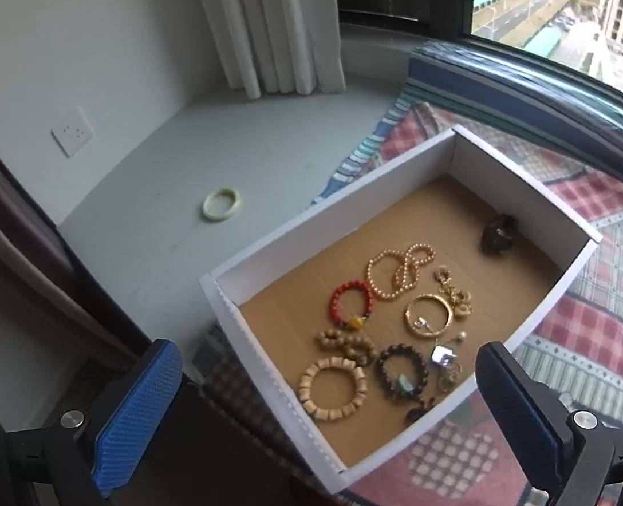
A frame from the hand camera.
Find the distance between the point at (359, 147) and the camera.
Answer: Roughly 27.3in.
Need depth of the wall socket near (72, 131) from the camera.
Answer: Roughly 26.3in.
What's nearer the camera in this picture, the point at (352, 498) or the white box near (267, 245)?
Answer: The point at (352, 498).
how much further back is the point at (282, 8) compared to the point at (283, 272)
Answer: Roughly 4.4in.
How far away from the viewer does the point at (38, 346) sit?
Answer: Roughly 38.0in.
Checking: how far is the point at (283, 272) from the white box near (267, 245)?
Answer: Roughly 3.2in.
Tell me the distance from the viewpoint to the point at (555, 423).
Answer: Roughly 2.4in.
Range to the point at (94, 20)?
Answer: Roughly 22.0in.
